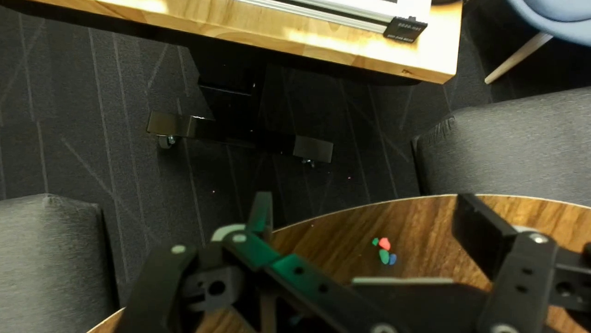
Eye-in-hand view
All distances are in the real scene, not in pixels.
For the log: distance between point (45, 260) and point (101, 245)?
0.234 m.
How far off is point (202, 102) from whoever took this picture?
1.229 m.
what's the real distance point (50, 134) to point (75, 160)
0.124 m.
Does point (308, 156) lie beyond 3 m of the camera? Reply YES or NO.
NO.
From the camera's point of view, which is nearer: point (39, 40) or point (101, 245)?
Point (101, 245).
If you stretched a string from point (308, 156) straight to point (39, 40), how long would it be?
1.039 m.
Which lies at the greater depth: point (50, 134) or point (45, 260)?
Point (50, 134).
